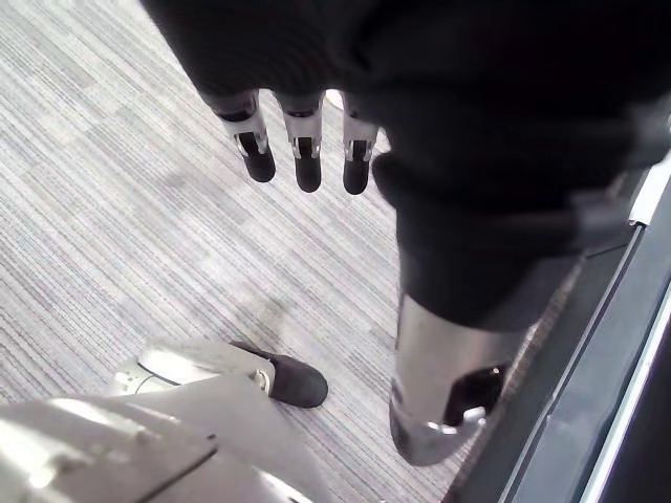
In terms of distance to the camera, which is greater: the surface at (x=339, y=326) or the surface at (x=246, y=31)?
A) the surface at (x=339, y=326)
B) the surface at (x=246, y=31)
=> A
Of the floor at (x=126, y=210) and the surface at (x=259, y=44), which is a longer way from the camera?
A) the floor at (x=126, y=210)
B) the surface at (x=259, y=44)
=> A
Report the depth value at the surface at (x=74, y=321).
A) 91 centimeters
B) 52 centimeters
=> B
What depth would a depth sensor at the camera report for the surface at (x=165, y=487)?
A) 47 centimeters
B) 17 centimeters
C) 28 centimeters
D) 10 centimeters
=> D
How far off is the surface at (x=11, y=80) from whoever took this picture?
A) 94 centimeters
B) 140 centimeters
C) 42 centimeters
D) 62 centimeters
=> D
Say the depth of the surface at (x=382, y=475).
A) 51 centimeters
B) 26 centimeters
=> A
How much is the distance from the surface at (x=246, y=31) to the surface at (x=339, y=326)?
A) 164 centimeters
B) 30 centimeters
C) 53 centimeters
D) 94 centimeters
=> C
